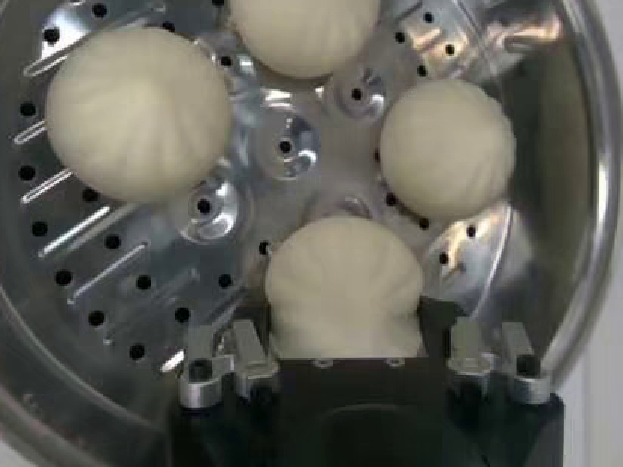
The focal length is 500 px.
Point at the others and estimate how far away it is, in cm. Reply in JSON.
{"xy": [138, 112], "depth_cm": 18.7}
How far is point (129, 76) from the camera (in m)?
0.187
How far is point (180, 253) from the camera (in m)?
0.234
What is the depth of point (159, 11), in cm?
24.3
